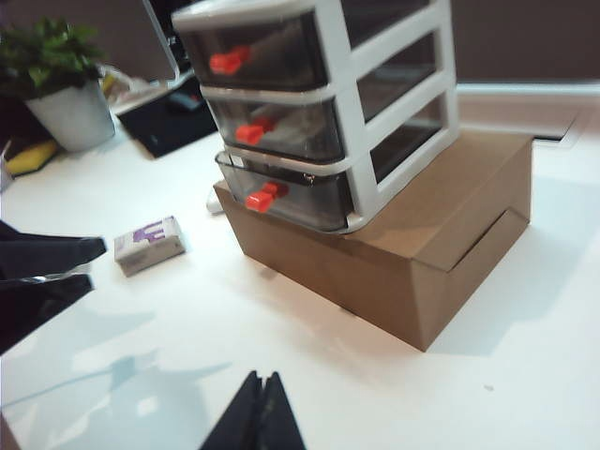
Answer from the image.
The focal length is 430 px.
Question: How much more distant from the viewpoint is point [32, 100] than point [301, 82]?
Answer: 60.8 cm

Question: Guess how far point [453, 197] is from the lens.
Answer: 30.9 cm

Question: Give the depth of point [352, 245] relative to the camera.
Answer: 30.4 cm

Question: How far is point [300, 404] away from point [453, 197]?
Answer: 18.6 cm

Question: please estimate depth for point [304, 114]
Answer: 27.1 cm

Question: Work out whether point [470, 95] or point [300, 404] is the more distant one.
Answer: point [470, 95]

